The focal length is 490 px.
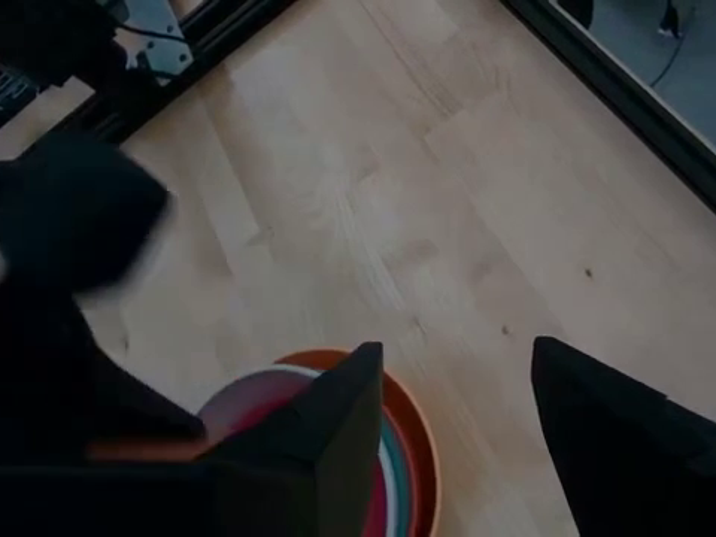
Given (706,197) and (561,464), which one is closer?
(561,464)

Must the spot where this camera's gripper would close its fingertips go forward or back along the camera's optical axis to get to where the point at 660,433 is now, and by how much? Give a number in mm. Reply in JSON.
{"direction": "back", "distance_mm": 48}

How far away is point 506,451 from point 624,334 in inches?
4.38

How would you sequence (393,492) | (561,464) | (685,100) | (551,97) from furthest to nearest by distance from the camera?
(685,100), (551,97), (393,492), (561,464)

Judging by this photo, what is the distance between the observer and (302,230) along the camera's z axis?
447 millimetres

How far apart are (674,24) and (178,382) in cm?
139.3

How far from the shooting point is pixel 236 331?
0.445 m

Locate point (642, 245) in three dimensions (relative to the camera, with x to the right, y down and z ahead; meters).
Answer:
(0.197, -0.016, 0.319)

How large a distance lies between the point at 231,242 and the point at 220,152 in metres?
0.107

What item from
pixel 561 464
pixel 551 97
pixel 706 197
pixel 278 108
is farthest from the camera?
pixel 278 108

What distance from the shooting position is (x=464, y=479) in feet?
1.076

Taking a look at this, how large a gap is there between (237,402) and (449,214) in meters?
0.210

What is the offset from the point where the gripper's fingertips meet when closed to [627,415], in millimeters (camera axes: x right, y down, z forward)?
(16, 2, -43)

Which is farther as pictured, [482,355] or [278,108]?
[278,108]

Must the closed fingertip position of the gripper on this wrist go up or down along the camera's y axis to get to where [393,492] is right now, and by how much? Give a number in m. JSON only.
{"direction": "down", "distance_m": 0.097}

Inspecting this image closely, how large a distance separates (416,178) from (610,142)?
0.154 meters

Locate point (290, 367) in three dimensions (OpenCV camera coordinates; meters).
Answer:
(-0.039, 0.058, 0.292)

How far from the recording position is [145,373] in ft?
1.558

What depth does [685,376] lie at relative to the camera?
286mm

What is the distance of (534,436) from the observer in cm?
31.6

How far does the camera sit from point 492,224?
0.371 meters

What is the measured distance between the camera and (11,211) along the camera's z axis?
15.0cm

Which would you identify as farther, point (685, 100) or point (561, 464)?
point (685, 100)

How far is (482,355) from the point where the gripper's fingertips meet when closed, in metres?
0.252

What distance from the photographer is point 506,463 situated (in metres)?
0.319

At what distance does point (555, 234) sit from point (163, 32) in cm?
47.7

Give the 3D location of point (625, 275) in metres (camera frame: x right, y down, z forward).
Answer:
(0.184, 0.005, 0.319)
